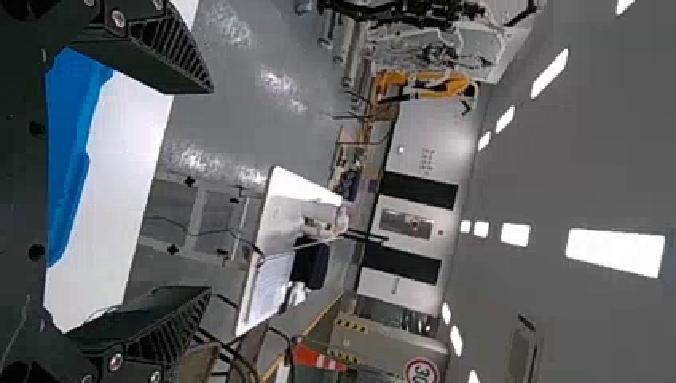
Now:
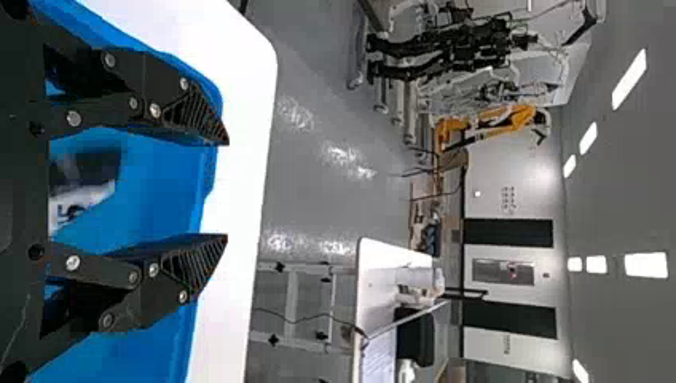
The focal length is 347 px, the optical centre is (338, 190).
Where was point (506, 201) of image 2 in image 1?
[424, 162]
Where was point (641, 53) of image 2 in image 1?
[564, 52]
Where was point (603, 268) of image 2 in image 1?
[485, 233]
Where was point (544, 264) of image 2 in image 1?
[442, 222]
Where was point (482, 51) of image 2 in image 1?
[434, 10]
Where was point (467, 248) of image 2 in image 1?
[381, 198]
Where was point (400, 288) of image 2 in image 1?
[306, 220]
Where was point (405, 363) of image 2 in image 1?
[298, 285]
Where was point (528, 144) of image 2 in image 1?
[454, 112]
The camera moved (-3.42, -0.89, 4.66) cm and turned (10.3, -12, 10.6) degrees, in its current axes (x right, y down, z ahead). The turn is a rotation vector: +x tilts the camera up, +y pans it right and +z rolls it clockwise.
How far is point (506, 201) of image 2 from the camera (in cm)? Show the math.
Match in image 1: (424, 162)
Lens distortion: small
Without the rotation = (424, 162) rotated by (-10.3, 12, -10.6) degrees = (505, 201)
Shift in x = 505 - 506 = -1 px, too small to triangulate
Depth ≈ 853.8 cm
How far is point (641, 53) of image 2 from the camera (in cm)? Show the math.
Match in image 1: (564, 52)
Lens distortion: small
Without the rotation = (564, 52) rotated by (-10.3, 12, -10.6) degrees = (634, 55)
Shift in x = 634 - 641 = -7 px, too small to triangulate
Depth ≈ 410.1 cm
